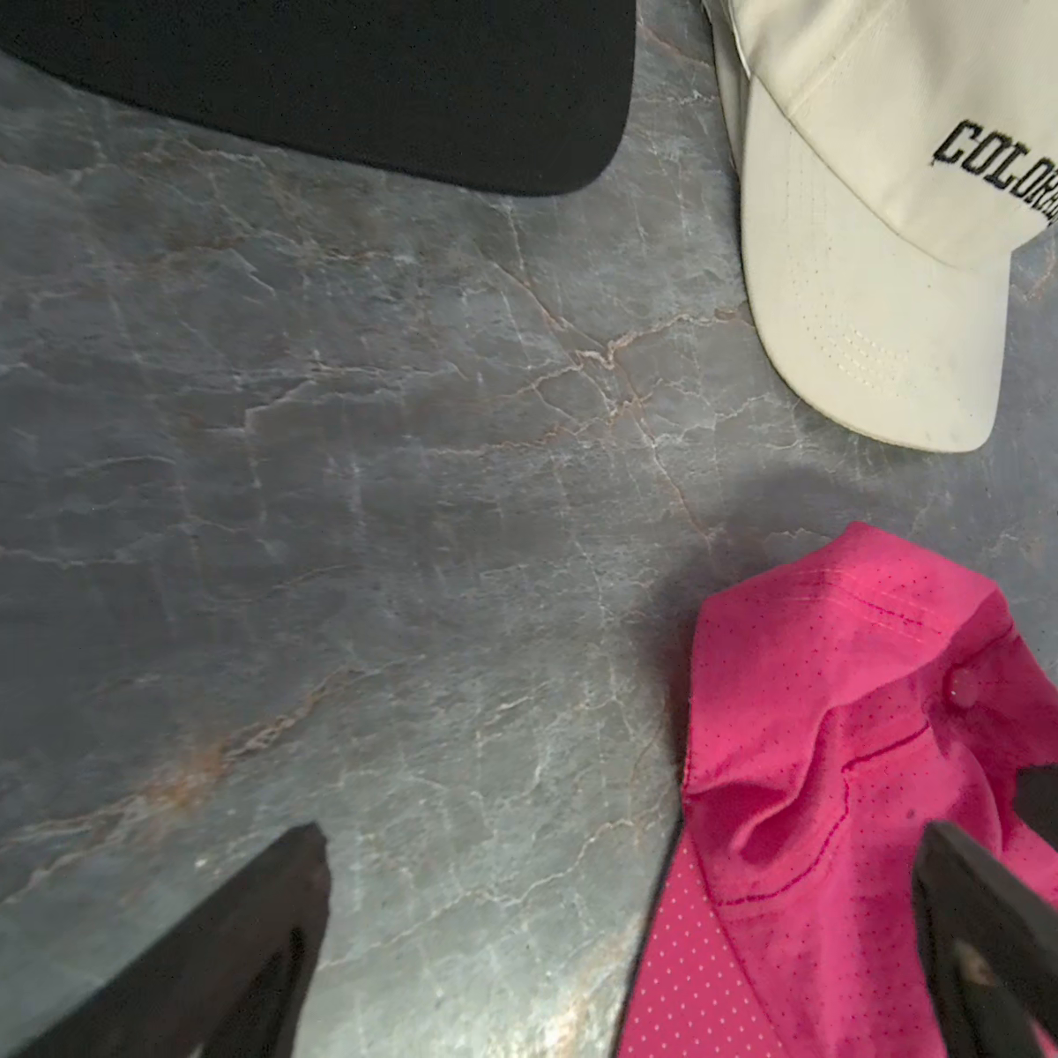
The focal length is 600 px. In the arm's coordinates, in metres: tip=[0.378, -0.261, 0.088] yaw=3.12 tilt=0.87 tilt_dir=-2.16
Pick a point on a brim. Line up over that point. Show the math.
Brim: pixel (696, 1016)
Spot straight below the gripper: (462, 787)
Error right in the image ≈ 0.073 m
Error up in the image ≈ -0.065 m
Image right, in the arm's axes = (cos(yaw), sin(yaw)) = (cos(3.12), sin(3.12)) = (-1.000, 0.022)
Image up, in the arm's axes = (-sin(yaw), cos(yaw)) = (-0.022, -1.000)
Move = error right * image right + error up * image up = 0.073 * (-1.000, 0.022) + (-0.065) * (-0.022, -1.000) = (-0.072, 0.067) m
New position = tip + move = (0.378, -0.261) + (-0.072, 0.067) = (0.306, -0.194) m
Distance to move = sqrt((-0.072)^2 + 0.067^2) = 0.098 m
Lined up already (within 0.02 m)? 0.098 >= 0.02, so no
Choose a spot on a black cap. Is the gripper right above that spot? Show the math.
Black cap: pixel (479, 93)
Spot straight below the gripper: (462, 787)
Error right in the image ≈ -0.016 m, ignoring height (the point only appears right of the landing spot because of the viewpoint)
Error up in the image ≈ 0.165 m
Image right, in the arm's axes = (cos(yaw), sin(yaw)) = (cos(3.12), sin(3.12)) = (-1.000, 0.022)
Image up, in the arm's axes = (-sin(yaw), cos(yaw)) = (-0.022, -1.000)
Move = error right * image right + error up * image up = -0.016 * (-1.000, 0.022) + 0.165 * (-0.022, -1.000) = (0.012, -0.165) m
New position = tip + move = (0.378, -0.261) + (0.012, -0.165) = (0.390, -0.426) m
Distance to move = sqrt(0.012^2 + (-0.165)^2) = 0.165 m
Lined up (within 0.02 m)? 0.165 >= 0.02, so no
